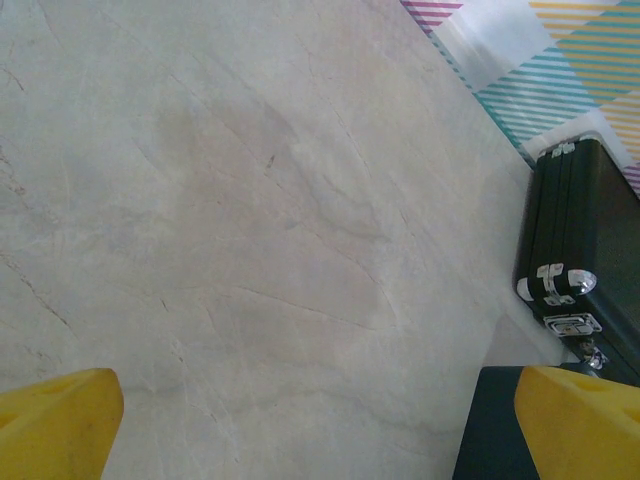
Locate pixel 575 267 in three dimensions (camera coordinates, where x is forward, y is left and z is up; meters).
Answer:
(0.327, -0.220, -0.022)

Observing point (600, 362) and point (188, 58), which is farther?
point (600, 362)

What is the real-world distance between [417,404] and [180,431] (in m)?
0.158

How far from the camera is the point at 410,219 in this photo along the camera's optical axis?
30.8 centimetres

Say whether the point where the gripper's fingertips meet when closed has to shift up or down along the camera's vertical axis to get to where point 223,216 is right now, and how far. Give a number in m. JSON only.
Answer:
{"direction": "up", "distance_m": 0.049}

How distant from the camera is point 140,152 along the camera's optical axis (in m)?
0.199

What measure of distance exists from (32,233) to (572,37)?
1.532ft

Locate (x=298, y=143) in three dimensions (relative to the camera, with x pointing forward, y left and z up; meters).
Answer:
(0.262, 0.011, 0.065)

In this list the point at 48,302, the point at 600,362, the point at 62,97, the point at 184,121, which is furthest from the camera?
the point at 600,362

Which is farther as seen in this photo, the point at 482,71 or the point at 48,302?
the point at 482,71

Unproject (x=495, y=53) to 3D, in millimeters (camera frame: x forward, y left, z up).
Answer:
(412, -192, 199)

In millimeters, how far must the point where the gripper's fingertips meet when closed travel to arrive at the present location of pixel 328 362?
144

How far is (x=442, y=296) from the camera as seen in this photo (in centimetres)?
30.7

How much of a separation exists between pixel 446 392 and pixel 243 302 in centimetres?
17.0

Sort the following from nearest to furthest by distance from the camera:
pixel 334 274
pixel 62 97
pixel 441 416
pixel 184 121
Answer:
pixel 62 97
pixel 184 121
pixel 334 274
pixel 441 416

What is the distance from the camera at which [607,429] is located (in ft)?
0.216

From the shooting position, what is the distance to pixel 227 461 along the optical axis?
0.186 metres

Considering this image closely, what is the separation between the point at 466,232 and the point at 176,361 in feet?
0.875

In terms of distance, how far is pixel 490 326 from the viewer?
0.333m

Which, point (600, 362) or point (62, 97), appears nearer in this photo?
point (62, 97)

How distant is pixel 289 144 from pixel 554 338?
0.331 metres

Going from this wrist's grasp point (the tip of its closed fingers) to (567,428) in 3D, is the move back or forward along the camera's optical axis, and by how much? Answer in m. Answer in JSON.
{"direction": "back", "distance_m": 0.017}

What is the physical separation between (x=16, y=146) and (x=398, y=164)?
248mm

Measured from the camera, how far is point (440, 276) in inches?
12.27

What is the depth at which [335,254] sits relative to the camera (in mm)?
255

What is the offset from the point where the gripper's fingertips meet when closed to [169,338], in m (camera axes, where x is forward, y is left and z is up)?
(0.092, 0.069, -0.011)

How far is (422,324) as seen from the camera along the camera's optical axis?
0.940ft
